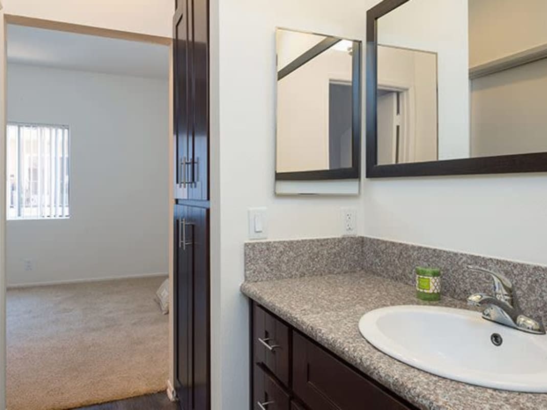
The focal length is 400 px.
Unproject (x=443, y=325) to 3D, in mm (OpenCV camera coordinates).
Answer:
(454, 321, 1070)

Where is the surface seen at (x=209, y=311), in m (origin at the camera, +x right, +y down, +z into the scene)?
(-0.25, 0.42, 1.59)

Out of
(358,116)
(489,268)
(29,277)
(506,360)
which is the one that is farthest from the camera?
(29,277)

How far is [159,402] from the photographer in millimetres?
2315

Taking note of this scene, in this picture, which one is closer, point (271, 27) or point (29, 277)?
point (271, 27)

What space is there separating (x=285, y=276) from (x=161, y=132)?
4.51 meters

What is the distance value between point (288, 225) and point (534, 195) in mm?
798

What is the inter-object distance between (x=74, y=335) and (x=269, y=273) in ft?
8.48

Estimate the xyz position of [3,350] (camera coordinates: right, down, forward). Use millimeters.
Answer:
(-1307, 706, 1966)

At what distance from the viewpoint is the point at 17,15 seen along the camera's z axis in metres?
1.94

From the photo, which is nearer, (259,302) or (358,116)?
(259,302)

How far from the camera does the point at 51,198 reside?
509 cm

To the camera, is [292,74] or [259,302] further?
[292,74]

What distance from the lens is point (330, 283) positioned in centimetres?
143

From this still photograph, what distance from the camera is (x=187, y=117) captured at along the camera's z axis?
1908 mm

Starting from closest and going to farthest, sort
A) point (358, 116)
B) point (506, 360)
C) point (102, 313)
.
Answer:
point (506, 360) → point (358, 116) → point (102, 313)

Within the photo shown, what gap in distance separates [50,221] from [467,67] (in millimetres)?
5102

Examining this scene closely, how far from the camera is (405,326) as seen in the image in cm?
109

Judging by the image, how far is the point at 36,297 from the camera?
4458 millimetres

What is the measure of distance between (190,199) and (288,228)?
57cm

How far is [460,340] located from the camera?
1028 mm

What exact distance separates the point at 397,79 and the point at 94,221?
4.72 meters

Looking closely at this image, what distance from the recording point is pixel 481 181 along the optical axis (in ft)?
3.85
